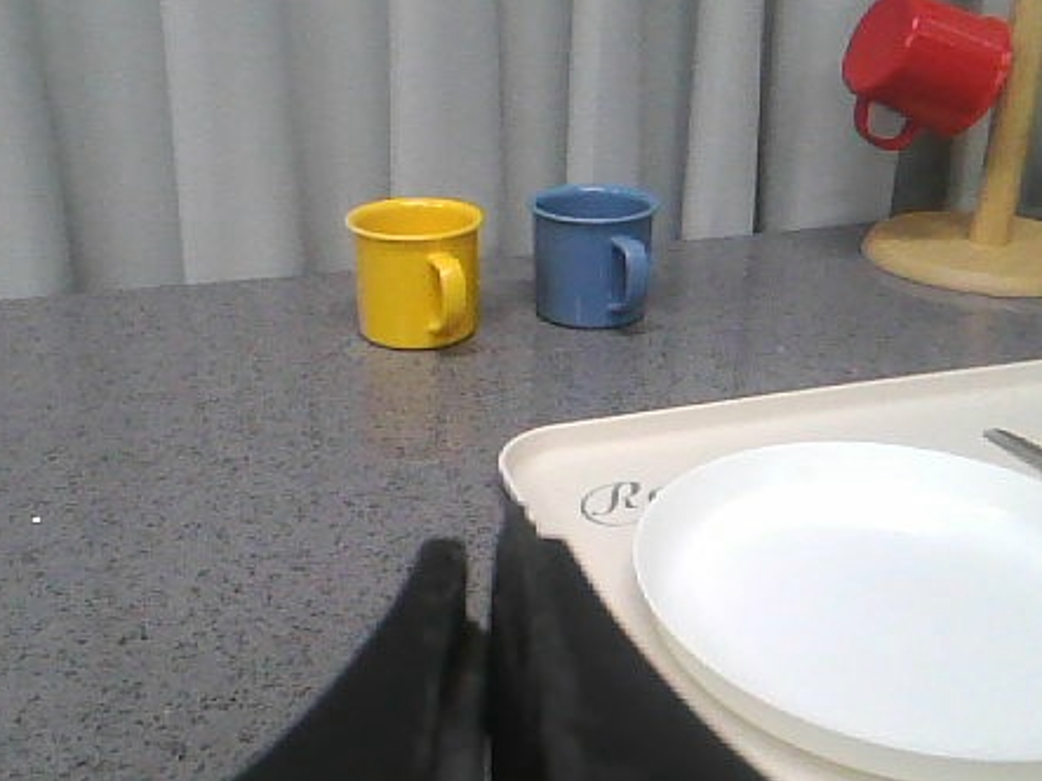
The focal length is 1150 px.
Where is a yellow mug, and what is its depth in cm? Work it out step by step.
Location: (417, 243)
Edges: (356, 272), (476, 272)
Apparent size = 476 - 356 = 120 px
Physical size ≈ 6.8 cm
Distance = focal length × physical size / apparent size = 1150 × 6.8 / 120 = 65.2 cm
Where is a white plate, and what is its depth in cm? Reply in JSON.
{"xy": [918, 615], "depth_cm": 40.3}
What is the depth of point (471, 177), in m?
0.785
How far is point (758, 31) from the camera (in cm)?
79.3
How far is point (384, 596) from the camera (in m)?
0.423
